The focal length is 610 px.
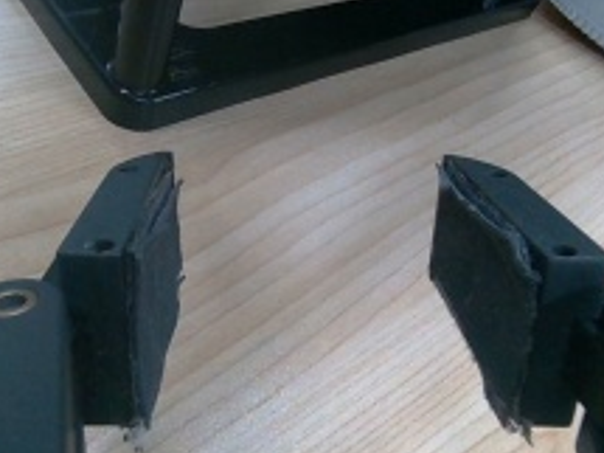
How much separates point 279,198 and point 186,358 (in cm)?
6.6

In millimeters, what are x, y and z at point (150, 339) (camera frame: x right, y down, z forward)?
(-22, 16, 88)

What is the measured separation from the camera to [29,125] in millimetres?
181

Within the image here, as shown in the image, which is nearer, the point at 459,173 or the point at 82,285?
the point at 82,285

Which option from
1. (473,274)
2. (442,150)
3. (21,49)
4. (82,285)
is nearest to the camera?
(82,285)

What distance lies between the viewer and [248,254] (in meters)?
0.182

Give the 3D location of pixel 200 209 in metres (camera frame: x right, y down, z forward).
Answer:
(-0.031, -0.005, 0.185)

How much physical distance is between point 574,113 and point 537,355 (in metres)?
0.251

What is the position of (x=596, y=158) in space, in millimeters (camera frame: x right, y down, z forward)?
(134, -31, 286)

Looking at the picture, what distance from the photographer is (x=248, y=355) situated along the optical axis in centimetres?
16.2

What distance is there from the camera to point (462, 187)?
0.104m

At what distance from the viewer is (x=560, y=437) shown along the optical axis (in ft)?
0.604

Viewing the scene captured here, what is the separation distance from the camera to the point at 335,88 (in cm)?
24.7

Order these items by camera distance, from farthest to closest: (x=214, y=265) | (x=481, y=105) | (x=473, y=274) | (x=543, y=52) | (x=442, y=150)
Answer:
(x=543, y=52) > (x=481, y=105) > (x=442, y=150) > (x=214, y=265) > (x=473, y=274)

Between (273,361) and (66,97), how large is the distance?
0.356 ft

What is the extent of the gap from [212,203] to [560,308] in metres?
0.124

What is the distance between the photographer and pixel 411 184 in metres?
0.228

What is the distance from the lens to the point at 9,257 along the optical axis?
6.02 inches

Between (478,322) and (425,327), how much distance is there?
0.307 feet

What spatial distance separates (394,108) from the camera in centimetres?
25.3

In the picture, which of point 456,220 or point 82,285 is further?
point 456,220

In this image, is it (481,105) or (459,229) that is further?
(481,105)

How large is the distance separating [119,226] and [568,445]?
15.8 cm
